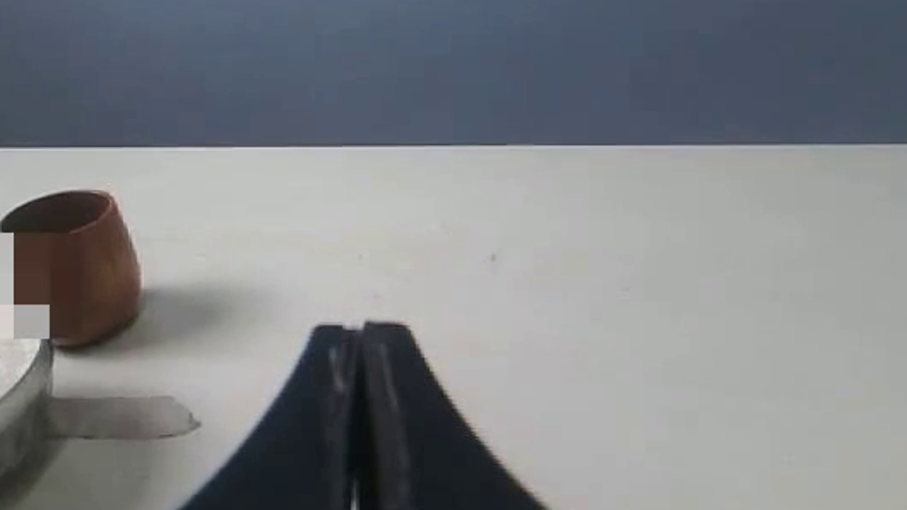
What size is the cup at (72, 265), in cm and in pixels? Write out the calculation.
Physical size ≈ 9.5 cm
Edges: (57, 194), (89, 343)
Size in pixels = sqrt((89 - 57)^2 + (343 - 194)^2) = 152 px
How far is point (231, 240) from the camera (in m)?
0.61
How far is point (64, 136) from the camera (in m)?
1.13
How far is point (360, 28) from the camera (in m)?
0.94
